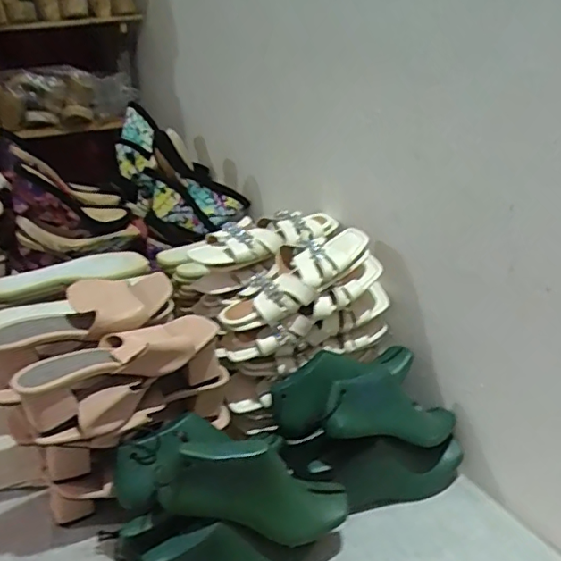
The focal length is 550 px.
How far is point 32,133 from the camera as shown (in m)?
1.26

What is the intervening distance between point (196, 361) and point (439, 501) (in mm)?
395

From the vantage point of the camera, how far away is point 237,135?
115.5cm

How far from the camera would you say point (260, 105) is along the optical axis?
1118mm

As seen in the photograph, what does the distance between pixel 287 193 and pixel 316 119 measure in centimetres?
15.5

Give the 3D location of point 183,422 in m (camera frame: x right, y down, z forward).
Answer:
(-0.122, 0.180, 0.689)

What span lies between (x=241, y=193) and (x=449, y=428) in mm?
661

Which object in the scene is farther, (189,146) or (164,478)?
(189,146)

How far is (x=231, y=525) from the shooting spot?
616mm

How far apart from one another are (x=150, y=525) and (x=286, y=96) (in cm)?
81.5

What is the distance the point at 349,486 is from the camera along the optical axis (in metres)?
0.73

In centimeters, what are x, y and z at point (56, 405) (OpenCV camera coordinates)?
(-24.4, 13.6, 59.4)

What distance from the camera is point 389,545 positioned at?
702 millimetres

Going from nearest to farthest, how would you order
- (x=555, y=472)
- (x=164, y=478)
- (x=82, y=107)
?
(x=164, y=478) → (x=555, y=472) → (x=82, y=107)

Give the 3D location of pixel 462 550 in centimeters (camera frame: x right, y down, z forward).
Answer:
(23.3, 34.6, 69.8)

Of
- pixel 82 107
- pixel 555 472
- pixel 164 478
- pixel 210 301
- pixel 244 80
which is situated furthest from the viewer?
pixel 82 107

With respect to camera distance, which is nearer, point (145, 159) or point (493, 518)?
point (493, 518)

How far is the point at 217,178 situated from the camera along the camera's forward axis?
48.76 inches

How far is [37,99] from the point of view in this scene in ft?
3.70

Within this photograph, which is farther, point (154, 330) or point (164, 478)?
point (154, 330)

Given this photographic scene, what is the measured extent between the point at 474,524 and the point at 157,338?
489mm

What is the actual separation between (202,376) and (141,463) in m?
0.13

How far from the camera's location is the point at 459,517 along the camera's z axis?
74.5cm
